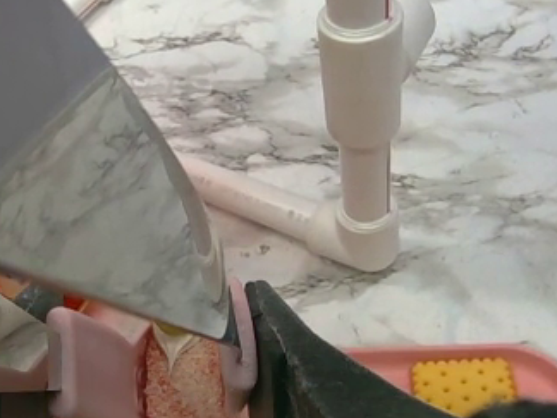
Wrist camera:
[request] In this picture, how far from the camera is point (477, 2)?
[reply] 54.9 cm
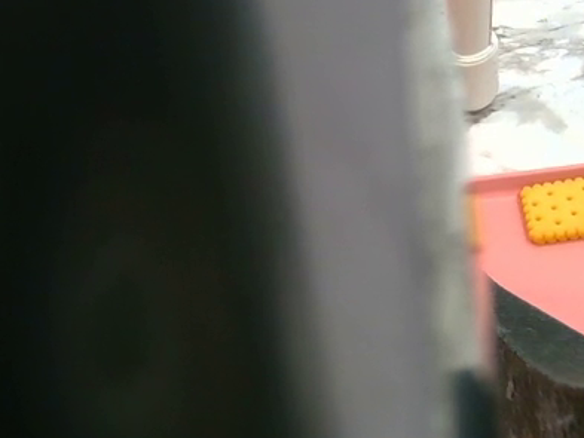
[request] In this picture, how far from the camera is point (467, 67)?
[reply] 30.3 cm
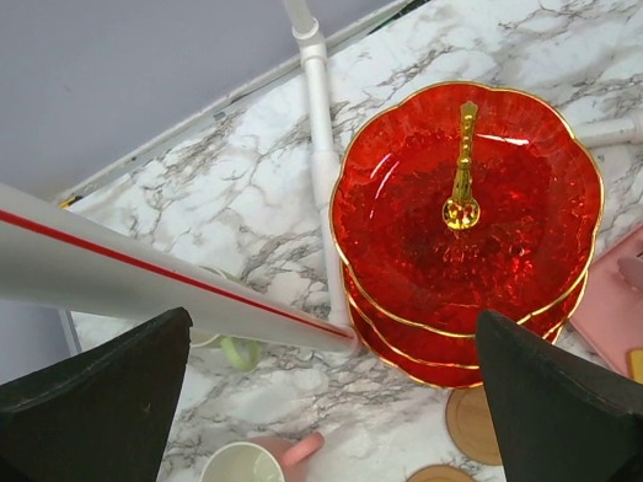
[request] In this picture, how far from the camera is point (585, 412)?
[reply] 7.5 cm
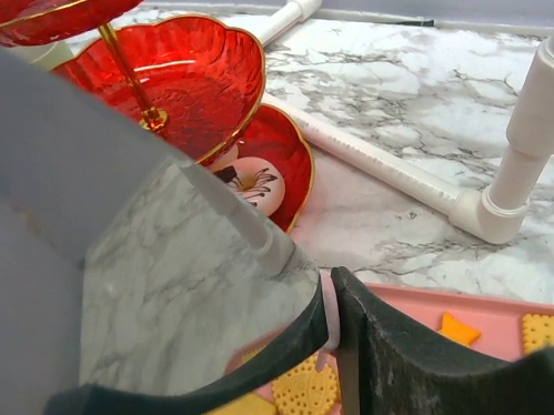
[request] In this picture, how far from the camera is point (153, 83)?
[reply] 38.0 cm
